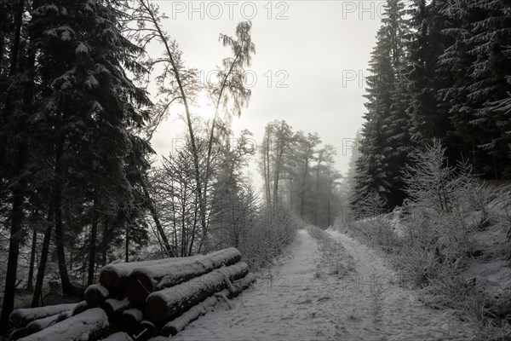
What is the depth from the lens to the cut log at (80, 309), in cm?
528.9
